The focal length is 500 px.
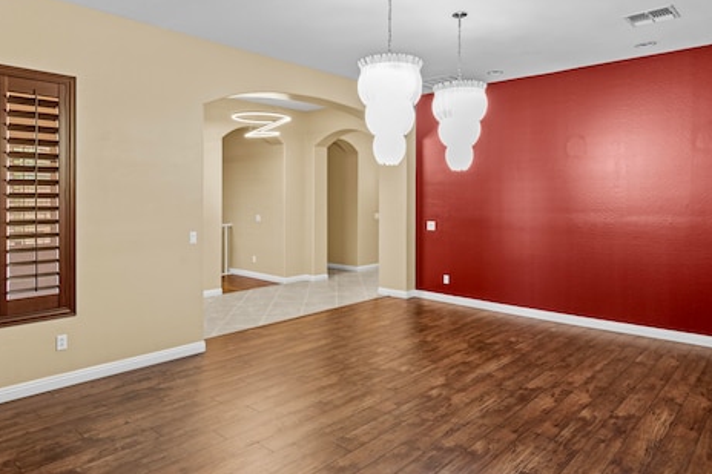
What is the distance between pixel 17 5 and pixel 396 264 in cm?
540

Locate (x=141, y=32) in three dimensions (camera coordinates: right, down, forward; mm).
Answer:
(-1875, -1790, 4391)

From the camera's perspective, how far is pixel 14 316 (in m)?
3.76

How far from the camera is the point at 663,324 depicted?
17.6 ft

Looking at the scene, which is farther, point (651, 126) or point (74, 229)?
point (651, 126)

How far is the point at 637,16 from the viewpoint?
166 inches

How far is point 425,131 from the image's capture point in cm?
735

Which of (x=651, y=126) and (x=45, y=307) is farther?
(x=651, y=126)

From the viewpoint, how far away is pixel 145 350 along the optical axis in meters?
4.51

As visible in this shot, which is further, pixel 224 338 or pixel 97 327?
pixel 224 338

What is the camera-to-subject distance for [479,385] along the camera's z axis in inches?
157

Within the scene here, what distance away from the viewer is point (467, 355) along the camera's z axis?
4791 millimetres

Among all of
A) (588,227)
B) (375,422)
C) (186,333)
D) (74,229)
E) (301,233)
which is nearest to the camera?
(375,422)

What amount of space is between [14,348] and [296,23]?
346 centimetres

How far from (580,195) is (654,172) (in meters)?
0.79

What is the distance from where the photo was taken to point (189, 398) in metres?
3.76

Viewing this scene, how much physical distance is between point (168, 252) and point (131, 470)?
2290 millimetres

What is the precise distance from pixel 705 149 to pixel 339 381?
4309 mm

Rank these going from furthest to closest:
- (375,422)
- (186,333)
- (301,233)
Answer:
(301,233), (186,333), (375,422)

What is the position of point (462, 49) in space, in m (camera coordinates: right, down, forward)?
(1.10, -1.93, 5.16)

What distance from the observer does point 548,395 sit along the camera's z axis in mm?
3813

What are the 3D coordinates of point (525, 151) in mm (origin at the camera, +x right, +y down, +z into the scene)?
(2150, -1087, 6319)

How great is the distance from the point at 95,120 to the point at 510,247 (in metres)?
4.92
